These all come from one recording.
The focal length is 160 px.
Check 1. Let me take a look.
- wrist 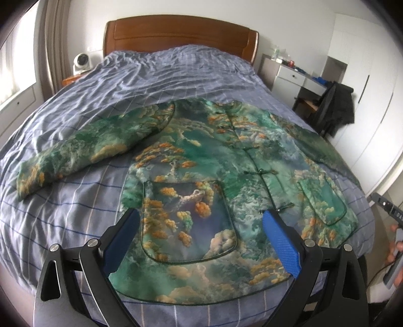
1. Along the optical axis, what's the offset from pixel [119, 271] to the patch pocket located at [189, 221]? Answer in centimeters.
7.8 cm
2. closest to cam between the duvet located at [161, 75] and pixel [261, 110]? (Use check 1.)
pixel [261, 110]
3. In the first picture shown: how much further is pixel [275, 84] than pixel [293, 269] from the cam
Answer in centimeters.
137.3 cm
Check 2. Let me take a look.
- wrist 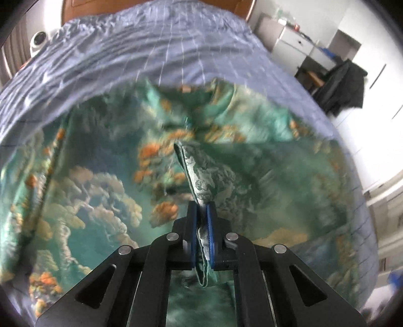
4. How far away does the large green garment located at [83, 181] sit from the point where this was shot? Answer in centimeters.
13.6 cm
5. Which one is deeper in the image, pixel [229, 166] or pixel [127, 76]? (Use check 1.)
pixel [127, 76]
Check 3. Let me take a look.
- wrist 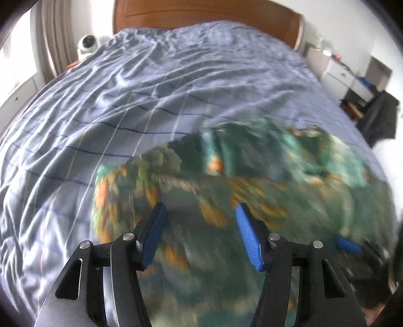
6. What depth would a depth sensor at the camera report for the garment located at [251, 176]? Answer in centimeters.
18.3 cm
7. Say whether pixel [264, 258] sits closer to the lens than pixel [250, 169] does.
yep
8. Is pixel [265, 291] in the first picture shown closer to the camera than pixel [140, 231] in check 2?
nope
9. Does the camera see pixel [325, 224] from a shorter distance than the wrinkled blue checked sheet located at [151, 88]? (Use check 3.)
yep
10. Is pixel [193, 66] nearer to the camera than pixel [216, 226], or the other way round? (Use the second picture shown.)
pixel [216, 226]
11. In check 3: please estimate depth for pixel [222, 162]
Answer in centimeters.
17.8 cm
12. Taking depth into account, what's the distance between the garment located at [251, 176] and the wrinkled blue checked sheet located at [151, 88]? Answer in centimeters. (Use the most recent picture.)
29.5 cm
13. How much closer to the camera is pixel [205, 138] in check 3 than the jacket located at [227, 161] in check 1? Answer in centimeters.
12.2 cm
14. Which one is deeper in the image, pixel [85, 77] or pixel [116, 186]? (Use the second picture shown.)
pixel [85, 77]
